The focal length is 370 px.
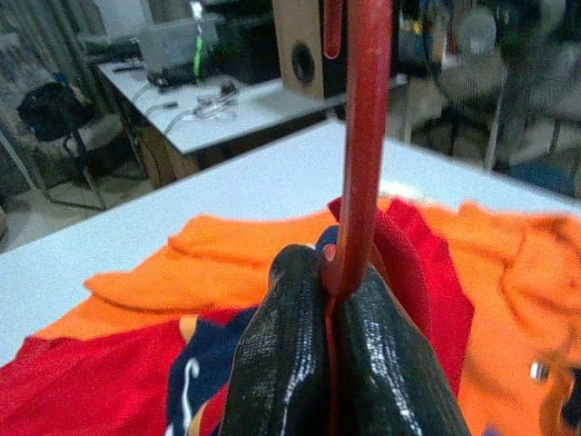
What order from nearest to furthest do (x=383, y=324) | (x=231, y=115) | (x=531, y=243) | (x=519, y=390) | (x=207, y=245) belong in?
(x=383, y=324) < (x=519, y=390) < (x=531, y=243) < (x=207, y=245) < (x=231, y=115)

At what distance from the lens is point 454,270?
0.302 meters

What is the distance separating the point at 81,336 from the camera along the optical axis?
40.0 cm

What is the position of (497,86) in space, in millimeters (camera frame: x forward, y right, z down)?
(903, 510, -325)

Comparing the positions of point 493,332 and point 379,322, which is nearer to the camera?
point 379,322

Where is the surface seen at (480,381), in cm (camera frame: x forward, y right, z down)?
(24.7, 12.8, 11.1)

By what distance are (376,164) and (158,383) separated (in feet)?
1.031

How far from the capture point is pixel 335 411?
0.060m

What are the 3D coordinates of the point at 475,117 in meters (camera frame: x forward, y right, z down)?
(0.958, 0.480, -0.263)

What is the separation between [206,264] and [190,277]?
0.029 metres

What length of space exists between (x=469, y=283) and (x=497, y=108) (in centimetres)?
77.3

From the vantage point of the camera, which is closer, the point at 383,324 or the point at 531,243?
the point at 383,324

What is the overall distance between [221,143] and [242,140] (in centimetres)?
5.5

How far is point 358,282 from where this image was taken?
65 mm

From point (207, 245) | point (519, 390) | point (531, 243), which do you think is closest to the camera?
point (519, 390)

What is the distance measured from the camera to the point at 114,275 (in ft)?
1.496

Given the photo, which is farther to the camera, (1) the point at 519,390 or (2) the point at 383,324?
(1) the point at 519,390

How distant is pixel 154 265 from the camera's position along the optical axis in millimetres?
482

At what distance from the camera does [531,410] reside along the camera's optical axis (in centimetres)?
23.4

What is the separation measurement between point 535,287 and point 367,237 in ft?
1.068

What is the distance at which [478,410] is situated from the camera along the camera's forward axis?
0.239m

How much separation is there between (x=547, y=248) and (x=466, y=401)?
190 mm

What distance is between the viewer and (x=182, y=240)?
0.508 meters
